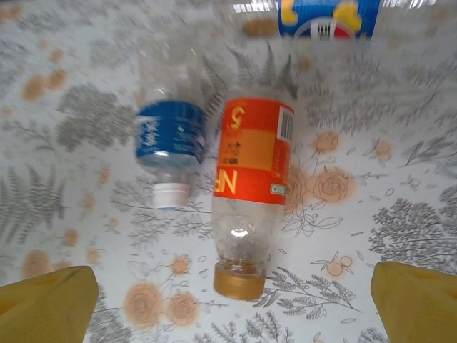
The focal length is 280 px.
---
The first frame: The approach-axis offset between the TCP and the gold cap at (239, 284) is 7.9 cm.
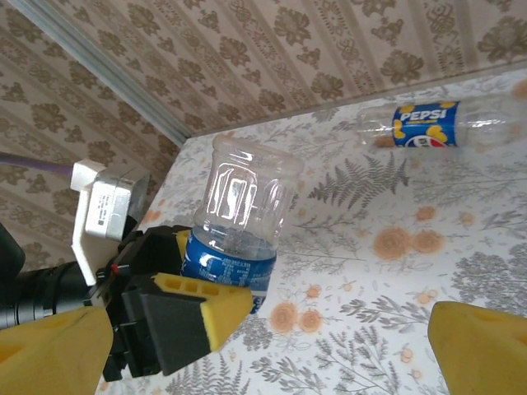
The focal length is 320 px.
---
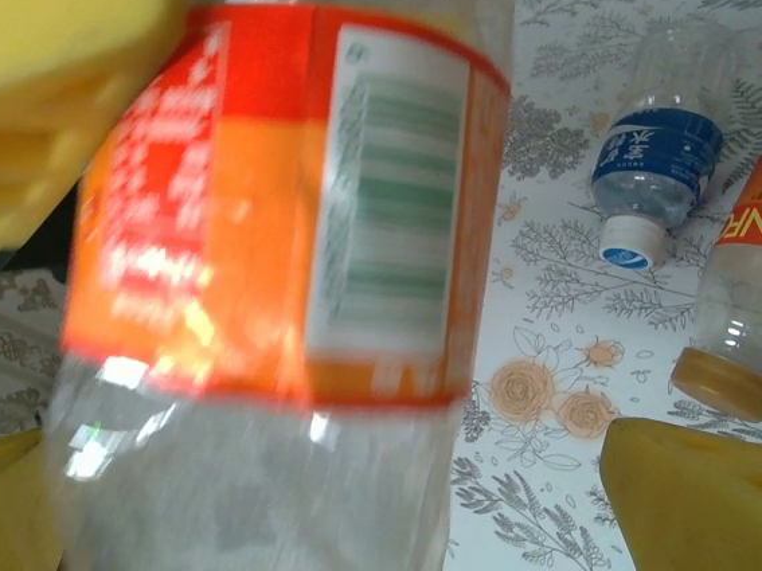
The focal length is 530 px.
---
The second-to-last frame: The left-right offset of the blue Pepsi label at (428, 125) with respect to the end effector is 20.5 cm right.
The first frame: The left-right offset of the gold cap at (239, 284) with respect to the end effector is 0.6 cm right.
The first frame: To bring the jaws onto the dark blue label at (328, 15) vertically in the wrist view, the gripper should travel 9.1 cm up.
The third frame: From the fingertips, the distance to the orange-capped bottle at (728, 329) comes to 24.8 cm.
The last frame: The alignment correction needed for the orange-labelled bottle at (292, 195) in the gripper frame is 0.6 cm left and 5.4 cm up.
